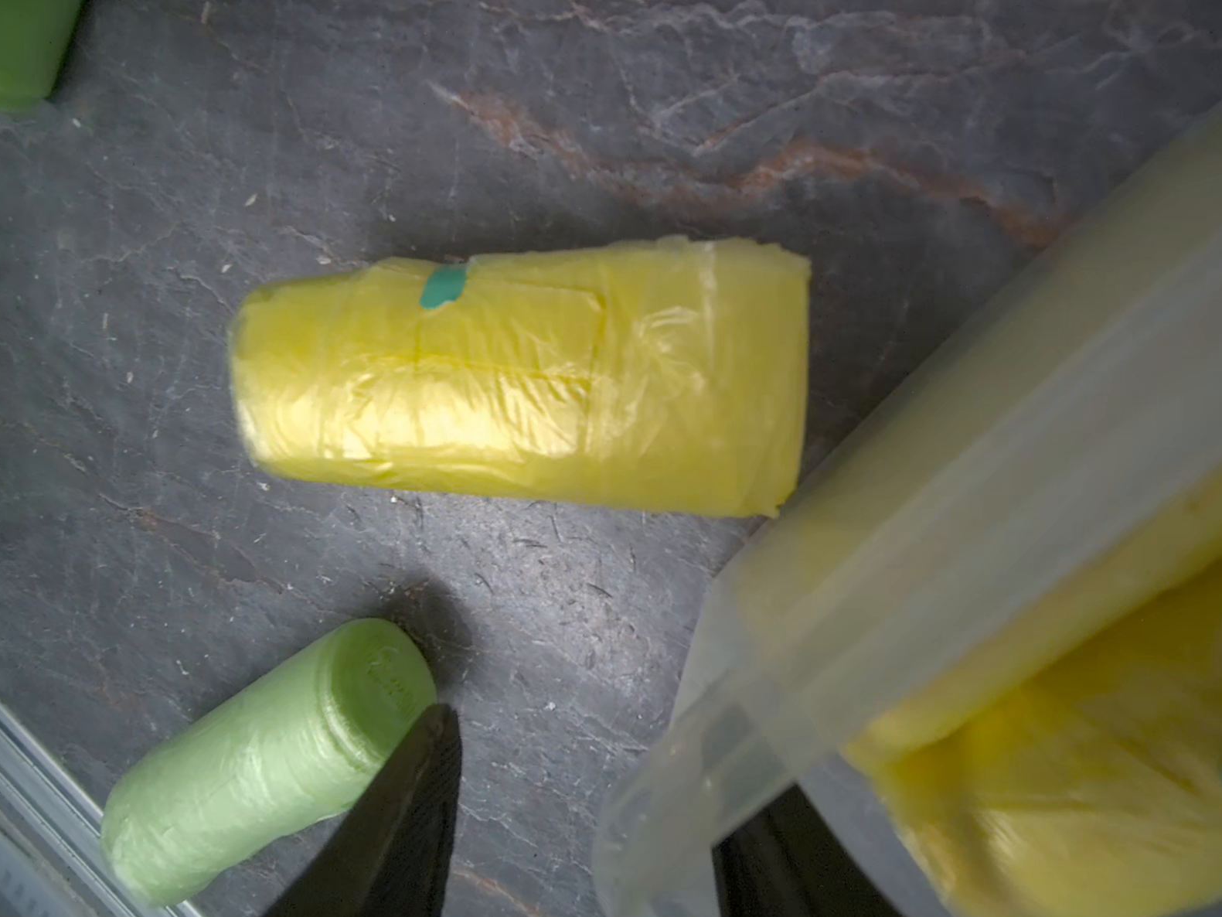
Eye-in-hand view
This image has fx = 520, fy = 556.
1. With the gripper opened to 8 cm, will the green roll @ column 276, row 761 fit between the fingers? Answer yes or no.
yes
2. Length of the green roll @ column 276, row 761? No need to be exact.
14 cm
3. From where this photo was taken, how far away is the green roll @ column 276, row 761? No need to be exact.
16 cm
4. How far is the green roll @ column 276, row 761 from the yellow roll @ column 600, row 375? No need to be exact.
16 cm
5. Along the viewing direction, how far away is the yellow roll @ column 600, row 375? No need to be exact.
11 cm
